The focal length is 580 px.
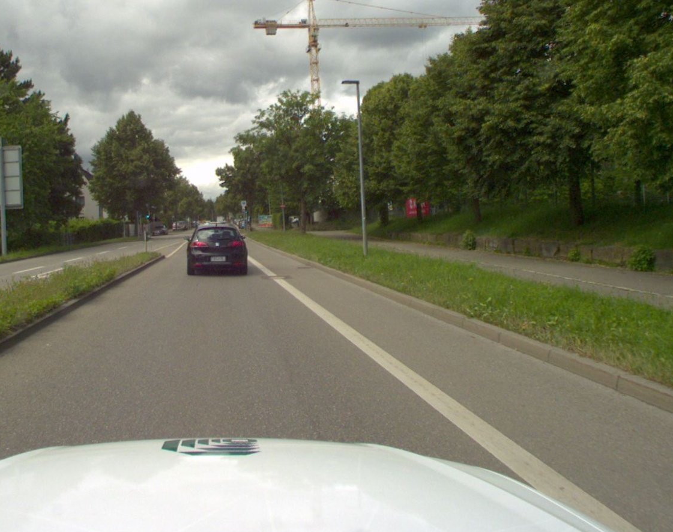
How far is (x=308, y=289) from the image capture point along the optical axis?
43.2 feet

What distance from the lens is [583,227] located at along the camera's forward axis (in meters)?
24.0

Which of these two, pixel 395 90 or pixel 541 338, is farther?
pixel 395 90

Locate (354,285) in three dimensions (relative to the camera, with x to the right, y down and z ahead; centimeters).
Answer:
(28, 42, 1387)

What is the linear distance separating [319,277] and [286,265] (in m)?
3.99

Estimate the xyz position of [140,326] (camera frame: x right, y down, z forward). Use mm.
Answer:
(-2885, 900, 8220)

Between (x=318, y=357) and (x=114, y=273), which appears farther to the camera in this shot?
(x=114, y=273)

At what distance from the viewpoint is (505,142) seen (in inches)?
843

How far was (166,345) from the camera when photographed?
7.03 meters

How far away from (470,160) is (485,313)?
15.7 m

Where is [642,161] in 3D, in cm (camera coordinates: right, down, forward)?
(647, -234, 1465)

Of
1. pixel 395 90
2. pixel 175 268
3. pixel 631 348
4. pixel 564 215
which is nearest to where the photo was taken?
pixel 631 348

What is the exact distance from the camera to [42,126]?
33.4m

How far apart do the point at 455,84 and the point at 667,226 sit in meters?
8.44

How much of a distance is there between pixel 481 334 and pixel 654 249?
486 inches

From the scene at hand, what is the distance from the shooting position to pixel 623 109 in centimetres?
1463

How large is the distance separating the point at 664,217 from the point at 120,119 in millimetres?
49296

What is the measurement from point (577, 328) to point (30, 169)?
3287 cm

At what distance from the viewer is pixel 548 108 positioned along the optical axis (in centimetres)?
2107

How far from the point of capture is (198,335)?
769 centimetres

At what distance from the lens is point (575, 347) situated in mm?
6855

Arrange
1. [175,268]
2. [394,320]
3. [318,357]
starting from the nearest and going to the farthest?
[318,357]
[394,320]
[175,268]
